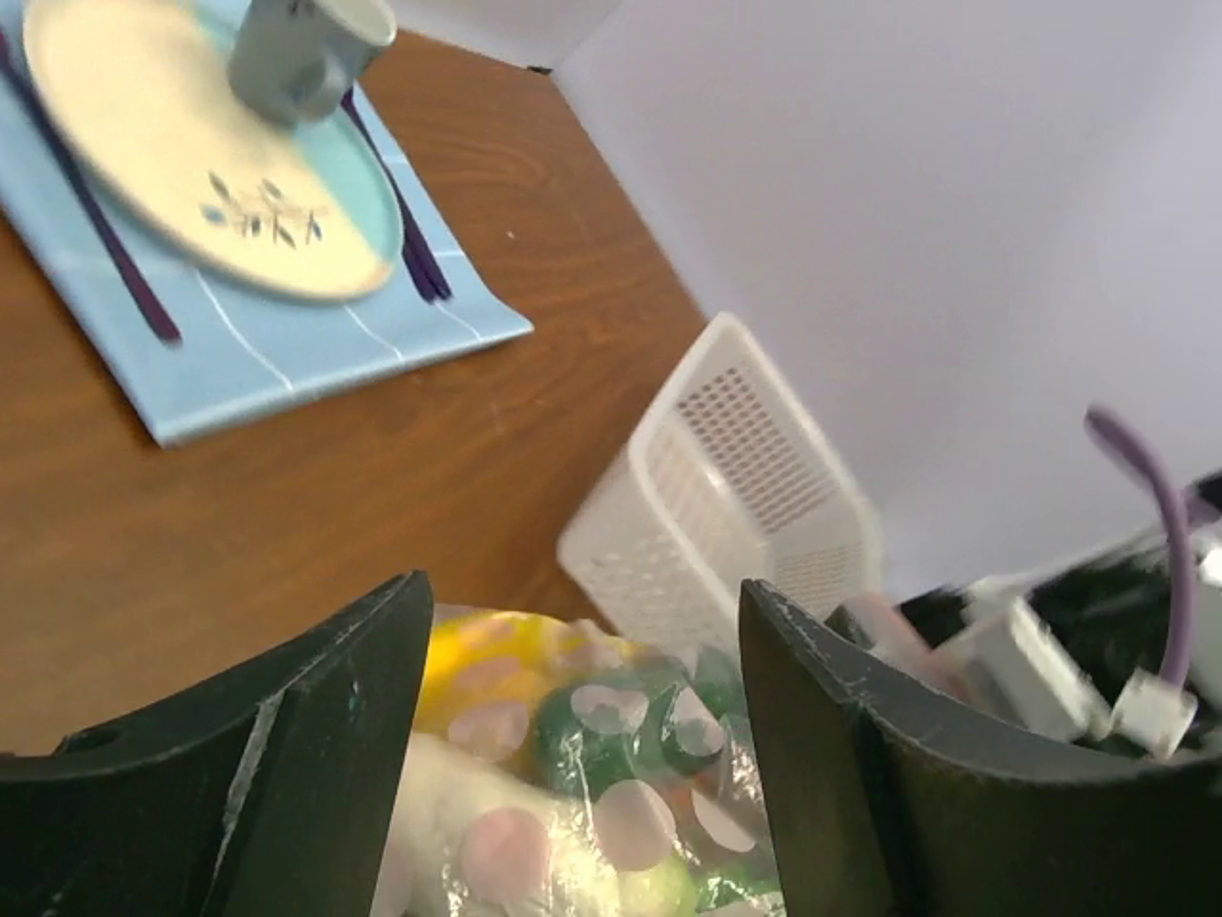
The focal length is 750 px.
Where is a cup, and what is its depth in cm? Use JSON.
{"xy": [298, 56], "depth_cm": 41.0}
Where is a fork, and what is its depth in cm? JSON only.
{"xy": [149, 306], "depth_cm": 33.7}
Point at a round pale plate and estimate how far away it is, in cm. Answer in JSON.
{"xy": [291, 211], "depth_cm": 43.3}
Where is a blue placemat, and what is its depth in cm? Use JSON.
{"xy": [260, 354], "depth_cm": 37.3}
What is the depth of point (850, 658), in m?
0.100
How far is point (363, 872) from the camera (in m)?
0.109
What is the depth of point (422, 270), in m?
0.515
